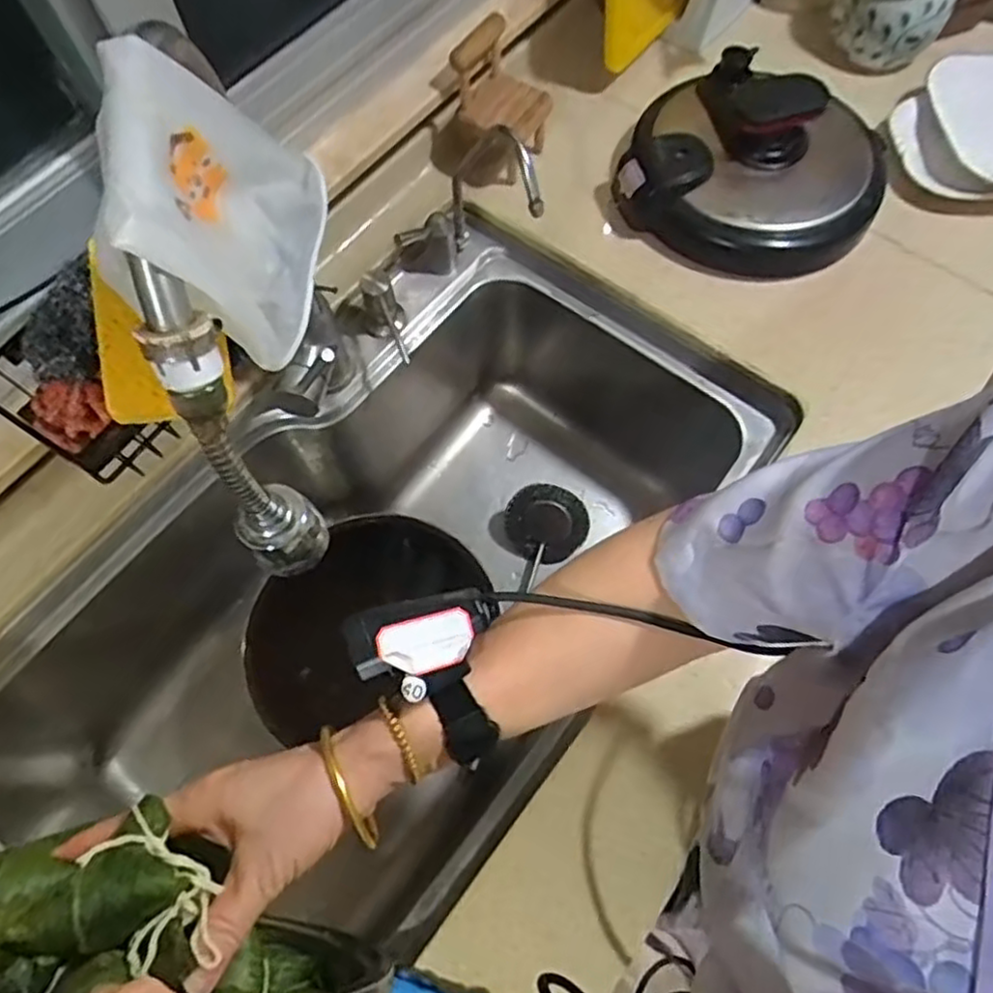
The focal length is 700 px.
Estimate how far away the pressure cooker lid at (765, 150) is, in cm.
68.1
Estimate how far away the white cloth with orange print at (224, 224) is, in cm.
32.9
